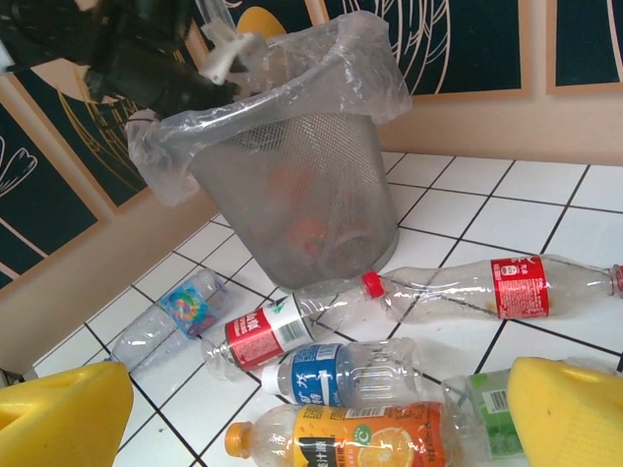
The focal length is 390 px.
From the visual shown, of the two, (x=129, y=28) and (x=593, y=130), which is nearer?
(x=129, y=28)

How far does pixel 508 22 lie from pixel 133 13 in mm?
459

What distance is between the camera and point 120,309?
2.234 feet

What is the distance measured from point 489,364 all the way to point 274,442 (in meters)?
0.218

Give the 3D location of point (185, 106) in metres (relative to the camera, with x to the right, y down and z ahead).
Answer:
(-0.122, -0.123, 0.375)

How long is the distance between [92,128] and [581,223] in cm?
79.1

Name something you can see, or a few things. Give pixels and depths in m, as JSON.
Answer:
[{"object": "blue-label bottle", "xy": [340, 372], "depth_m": 0.361}, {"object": "red-label bottle", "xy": [261, 331], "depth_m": 0.437}, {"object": "orange juice bottle", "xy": [374, 439], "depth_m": 0.300}]

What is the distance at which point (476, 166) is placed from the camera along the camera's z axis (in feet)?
2.093

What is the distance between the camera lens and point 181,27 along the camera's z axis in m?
0.359

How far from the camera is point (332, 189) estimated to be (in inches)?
17.36

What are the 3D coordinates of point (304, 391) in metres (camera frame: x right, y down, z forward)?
(-0.007, 0.150, 0.366)

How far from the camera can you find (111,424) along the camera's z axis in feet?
0.278

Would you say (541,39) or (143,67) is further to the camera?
(541,39)

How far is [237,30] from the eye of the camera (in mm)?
833

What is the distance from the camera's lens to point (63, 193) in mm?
693

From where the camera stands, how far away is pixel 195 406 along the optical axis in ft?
1.507

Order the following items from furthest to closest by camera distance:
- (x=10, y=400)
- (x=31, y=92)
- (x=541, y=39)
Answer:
(x=31, y=92) > (x=541, y=39) > (x=10, y=400)

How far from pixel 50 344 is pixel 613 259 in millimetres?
888
